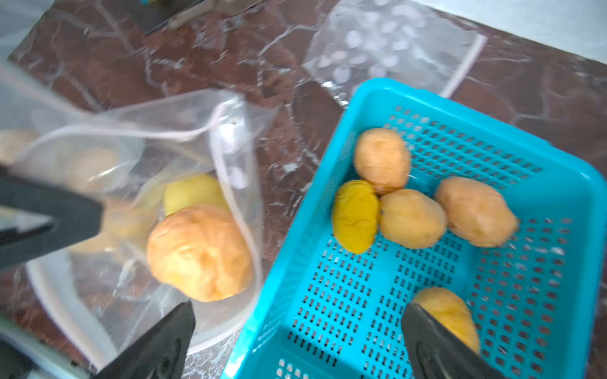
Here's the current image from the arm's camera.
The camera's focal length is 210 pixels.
State the distance between the gripper fingertips and the basket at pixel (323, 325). Answer in centimetres.
=> 21.6 centimetres
Q: in the gripper frame, how should the end effector translate to align with the wrinkled orange potato at pixel (382, 157)? Answer in centimetres.
=> 10.2 centimetres to the right, then 0.7 centimetres up
In the approach direction, what's the distance between the fingertips and the wrinkled orange potato at pixel (382, 157)? Answer in centimetres.
=> 18.6 centimetres
Does the yellow wrinkled potato at pixel (481, 220) lie on the left-hand or right-hand side of the gripper?
=> Right
Looking down the gripper's axis, how far ahead of the tips is the yellow wrinkled potato at pixel (481, 220)? Answer in centimetres.
=> 14.7 centimetres
